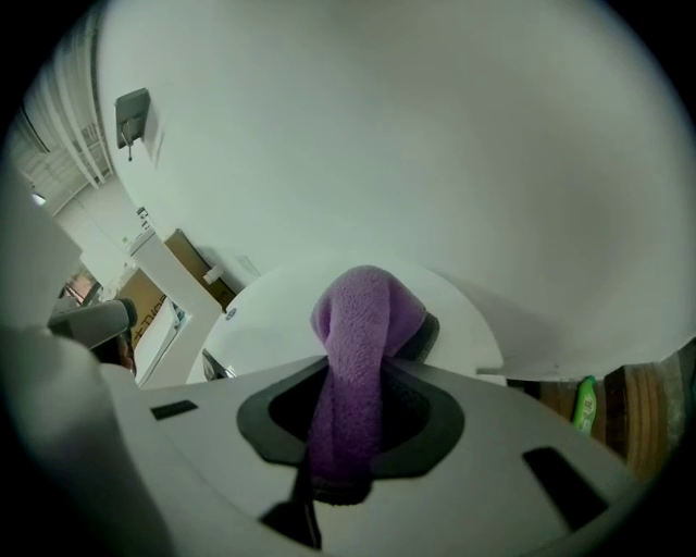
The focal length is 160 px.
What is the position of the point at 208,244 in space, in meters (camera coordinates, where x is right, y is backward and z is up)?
(-0.556, -0.528, 0.124)

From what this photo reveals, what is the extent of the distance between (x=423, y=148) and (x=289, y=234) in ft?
0.800

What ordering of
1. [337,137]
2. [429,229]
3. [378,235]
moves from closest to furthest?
[337,137] < [429,229] < [378,235]

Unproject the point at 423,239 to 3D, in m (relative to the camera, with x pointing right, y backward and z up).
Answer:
(0.089, -0.187, 0.043)

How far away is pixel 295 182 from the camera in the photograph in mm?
198

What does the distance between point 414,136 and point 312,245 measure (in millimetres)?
217

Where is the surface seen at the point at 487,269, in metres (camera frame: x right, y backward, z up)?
(0.172, -0.171, 0.008)

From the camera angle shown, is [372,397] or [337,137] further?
[337,137]

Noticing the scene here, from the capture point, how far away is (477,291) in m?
0.201

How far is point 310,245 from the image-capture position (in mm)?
283

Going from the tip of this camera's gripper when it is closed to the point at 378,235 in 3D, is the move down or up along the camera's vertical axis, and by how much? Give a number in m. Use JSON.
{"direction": "up", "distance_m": 0.106}

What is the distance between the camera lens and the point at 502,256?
149 mm

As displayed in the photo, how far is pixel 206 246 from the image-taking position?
56.2 cm

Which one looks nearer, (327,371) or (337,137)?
(327,371)

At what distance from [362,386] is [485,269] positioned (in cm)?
20.0

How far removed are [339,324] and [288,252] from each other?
0.278m

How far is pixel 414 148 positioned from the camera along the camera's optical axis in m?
0.120

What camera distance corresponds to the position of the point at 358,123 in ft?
0.397

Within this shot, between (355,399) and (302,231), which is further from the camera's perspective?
(302,231)

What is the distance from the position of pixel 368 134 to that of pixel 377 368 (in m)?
0.187

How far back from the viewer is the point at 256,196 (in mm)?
246

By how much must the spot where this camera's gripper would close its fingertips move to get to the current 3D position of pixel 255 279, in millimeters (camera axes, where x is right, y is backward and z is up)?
(-333, -440, 41)

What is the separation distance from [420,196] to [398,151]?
0.049m

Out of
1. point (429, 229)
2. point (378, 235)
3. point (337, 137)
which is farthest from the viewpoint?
point (378, 235)

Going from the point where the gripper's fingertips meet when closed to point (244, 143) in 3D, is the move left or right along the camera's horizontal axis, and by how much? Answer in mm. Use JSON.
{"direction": "left", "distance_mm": 144}

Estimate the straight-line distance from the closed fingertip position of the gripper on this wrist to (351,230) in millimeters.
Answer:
163

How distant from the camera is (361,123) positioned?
12.0 centimetres
